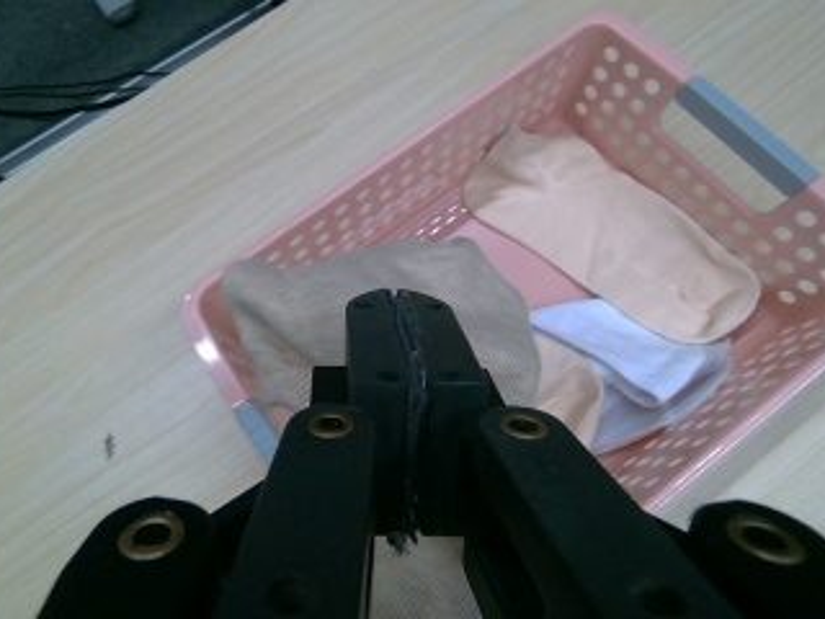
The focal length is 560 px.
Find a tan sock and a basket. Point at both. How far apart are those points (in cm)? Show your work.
Tan sock: at (545, 189), depth ≈ 36.8 cm
Basket: at (601, 83), depth ≈ 34.1 cm
Difference across the image ≈ 6.5 cm
Depth difference = 36.8 - 34.1 = 2.7 cm
Distance = √(difference across the image² + depth difference²) = √(6.5² + 2.7²) = 7.0 cm
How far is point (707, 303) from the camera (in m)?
0.334
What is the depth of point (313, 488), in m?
0.062
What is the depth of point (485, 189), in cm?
37.1
